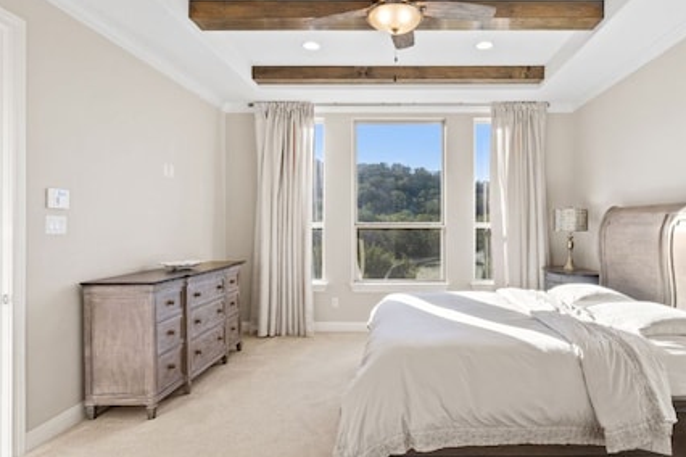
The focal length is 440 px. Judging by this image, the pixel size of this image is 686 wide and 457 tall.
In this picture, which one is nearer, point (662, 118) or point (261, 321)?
point (662, 118)

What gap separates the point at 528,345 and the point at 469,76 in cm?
335

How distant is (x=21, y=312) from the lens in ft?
9.44

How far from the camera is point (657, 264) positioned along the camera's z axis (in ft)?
9.78

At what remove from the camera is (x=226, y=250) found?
579 cm

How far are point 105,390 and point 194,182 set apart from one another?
236cm

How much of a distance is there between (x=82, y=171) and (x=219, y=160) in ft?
7.68

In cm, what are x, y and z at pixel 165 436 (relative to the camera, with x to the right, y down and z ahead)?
(-110, 133, 300)

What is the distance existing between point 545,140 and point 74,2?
14.9 ft

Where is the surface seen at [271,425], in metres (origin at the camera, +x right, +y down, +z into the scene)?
(-0.46, 1.33, 3.07)

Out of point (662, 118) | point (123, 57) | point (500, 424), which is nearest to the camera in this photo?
point (500, 424)

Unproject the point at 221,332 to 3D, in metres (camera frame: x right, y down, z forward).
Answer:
(-1.10, 0.98, 4.37)

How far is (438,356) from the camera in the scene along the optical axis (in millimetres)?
2131

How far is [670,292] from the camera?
2832 mm

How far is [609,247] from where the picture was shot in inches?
146

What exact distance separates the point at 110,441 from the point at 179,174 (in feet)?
8.48

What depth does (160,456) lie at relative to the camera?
2747 millimetres

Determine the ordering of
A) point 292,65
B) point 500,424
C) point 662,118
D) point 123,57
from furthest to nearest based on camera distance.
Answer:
1. point 292,65
2. point 123,57
3. point 662,118
4. point 500,424

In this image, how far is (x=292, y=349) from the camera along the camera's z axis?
484 centimetres

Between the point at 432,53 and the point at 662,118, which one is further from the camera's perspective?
the point at 432,53

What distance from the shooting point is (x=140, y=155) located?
4107 mm

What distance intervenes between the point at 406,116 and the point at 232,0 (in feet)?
8.49
